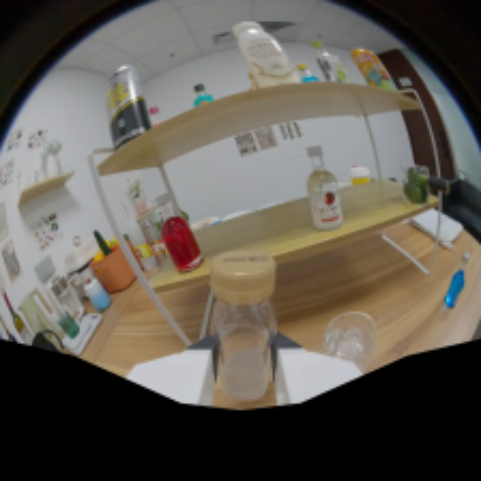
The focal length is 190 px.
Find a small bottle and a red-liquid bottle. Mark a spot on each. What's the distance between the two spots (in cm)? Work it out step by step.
Small bottle: at (202, 97), depth ≈ 23.2 cm
Red-liquid bottle: at (181, 243), depth ≈ 21.3 cm
Difference in the image plane ≈ 23.6 cm
Depth difference = 23.2 - 21.3 = 1.9 cm
Total distance = √(difference in the image plane² + depth difference²) = √(23.6² + 1.9²) = 23.7 cm
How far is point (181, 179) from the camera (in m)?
1.931
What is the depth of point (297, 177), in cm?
190.4
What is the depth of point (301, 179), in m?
1.912
